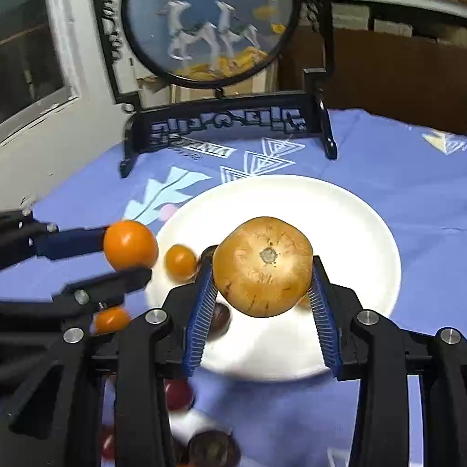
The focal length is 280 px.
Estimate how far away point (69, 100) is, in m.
1.11
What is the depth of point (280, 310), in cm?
10.3
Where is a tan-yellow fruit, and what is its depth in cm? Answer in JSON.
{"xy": [262, 266], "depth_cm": 10.3}
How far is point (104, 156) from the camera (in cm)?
53.9
